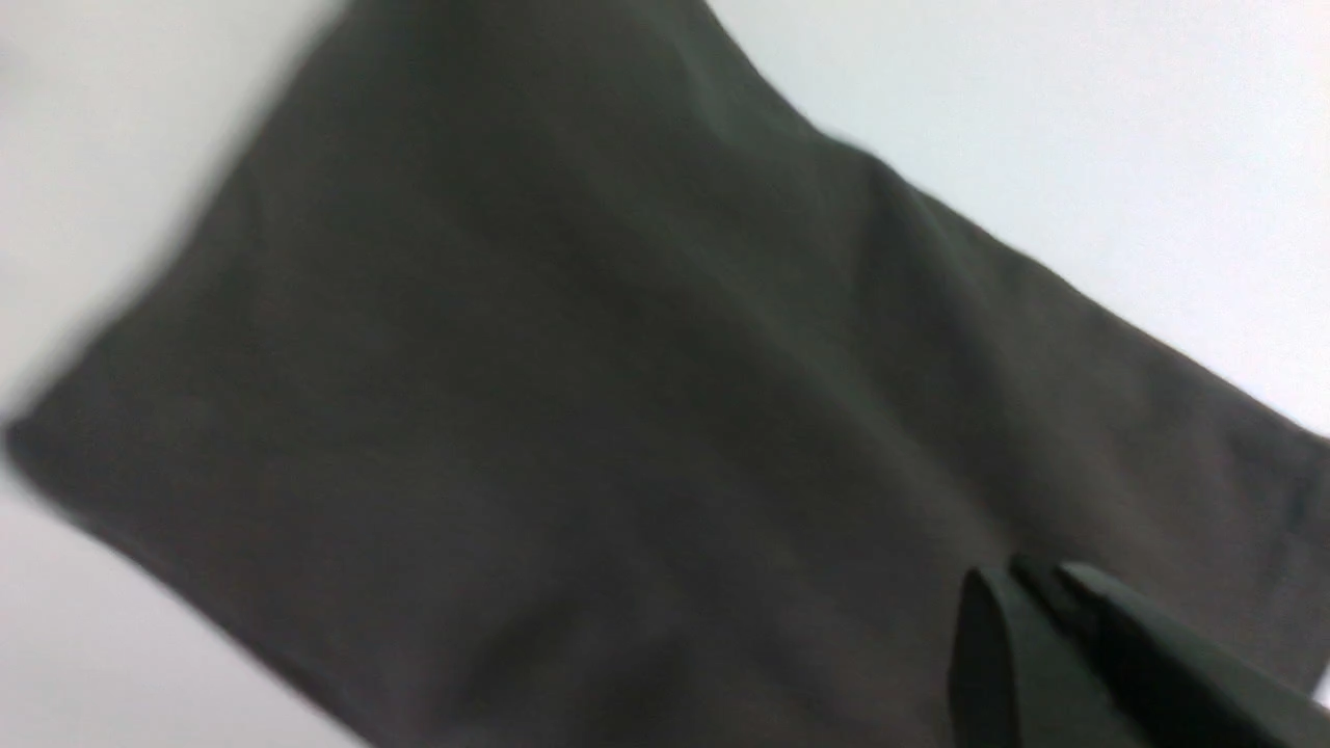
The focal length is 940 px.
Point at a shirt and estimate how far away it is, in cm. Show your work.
Pixel: (581, 394)
Opposite edges: (61, 373), (1211, 373)
Size in the image = 1211 - 61 = 1150 px
Physical size ≈ 36.0 cm
Distance = focal length · physical size / size in the image = 940 · 36.0 / 1150 = 29.4 cm
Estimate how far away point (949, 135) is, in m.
0.321
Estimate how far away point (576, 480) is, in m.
0.285
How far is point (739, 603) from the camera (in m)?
0.274
